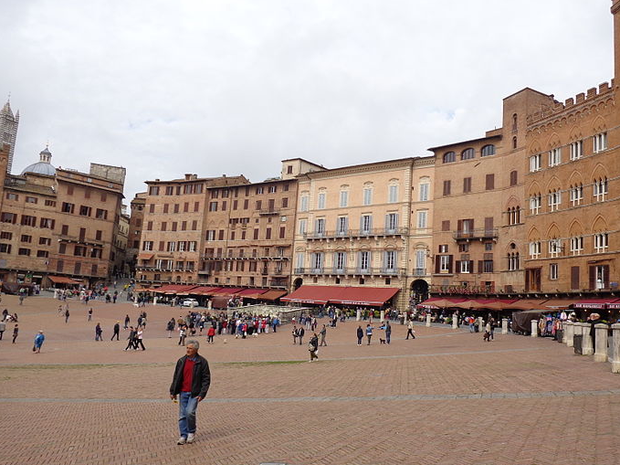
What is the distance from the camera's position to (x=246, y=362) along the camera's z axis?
2147cm

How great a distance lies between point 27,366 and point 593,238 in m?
37.7

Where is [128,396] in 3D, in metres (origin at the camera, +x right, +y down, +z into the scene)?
(-4.61, 4.18, 14.03)

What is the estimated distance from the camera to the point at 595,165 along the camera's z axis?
1615 inches

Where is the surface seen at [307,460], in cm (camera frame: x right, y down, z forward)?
(-3, 310, 737)

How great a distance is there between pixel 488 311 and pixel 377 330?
1372cm

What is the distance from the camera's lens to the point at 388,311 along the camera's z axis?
48.9 metres

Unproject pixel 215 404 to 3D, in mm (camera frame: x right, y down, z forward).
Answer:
(-2108, 3859, 12315)

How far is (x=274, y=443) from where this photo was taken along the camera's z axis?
27.7 feet

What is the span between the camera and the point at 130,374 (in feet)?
62.2

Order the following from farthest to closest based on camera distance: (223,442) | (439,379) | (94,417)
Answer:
(439,379) → (94,417) → (223,442)

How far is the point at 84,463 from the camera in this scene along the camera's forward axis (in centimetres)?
773

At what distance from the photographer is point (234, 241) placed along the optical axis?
70146 mm

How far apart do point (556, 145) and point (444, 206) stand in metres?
12.6

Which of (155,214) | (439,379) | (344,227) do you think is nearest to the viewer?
(439,379)

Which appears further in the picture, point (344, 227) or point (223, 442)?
point (344, 227)

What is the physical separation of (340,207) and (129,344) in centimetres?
3765

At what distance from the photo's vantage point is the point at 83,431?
32.5 ft

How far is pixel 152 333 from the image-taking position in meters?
38.6

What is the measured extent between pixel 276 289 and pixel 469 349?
42.5 m

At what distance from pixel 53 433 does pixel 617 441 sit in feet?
30.1

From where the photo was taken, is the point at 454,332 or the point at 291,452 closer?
the point at 291,452

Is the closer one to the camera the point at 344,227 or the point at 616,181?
the point at 616,181
